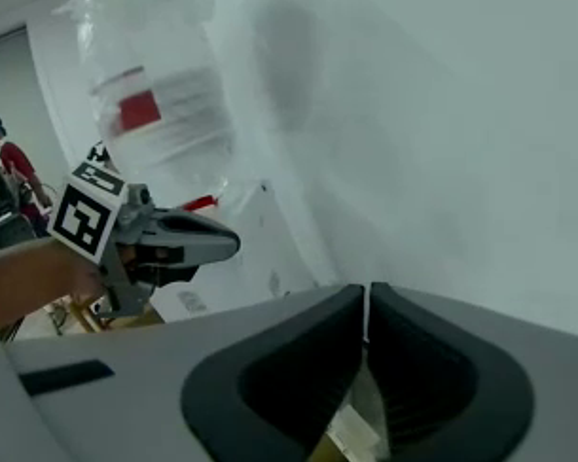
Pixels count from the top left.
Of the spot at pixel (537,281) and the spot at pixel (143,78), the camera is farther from the spot at pixel (143,78).
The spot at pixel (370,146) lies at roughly 18.2 inches from the camera.
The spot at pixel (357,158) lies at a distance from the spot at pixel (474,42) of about 12.3 inches.
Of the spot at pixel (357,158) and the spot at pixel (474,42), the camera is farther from the spot at pixel (357,158).
